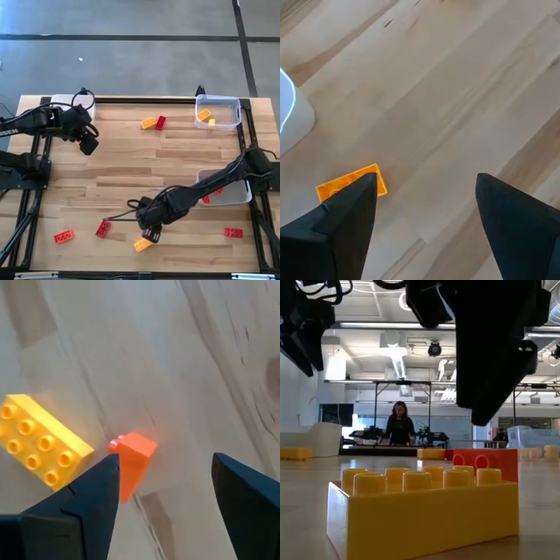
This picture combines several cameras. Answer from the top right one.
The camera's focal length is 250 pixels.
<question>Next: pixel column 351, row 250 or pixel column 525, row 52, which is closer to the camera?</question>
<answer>Pixel column 351, row 250.</answer>
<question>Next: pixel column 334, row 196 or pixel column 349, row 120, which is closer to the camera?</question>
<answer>Pixel column 334, row 196.</answer>
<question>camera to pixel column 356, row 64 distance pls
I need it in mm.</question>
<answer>I'd say 283 mm.</answer>
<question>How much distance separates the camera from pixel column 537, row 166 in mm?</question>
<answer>Roughly 287 mm from the viewpoint.</answer>
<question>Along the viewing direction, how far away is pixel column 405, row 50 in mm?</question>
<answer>290 mm from the camera.</answer>
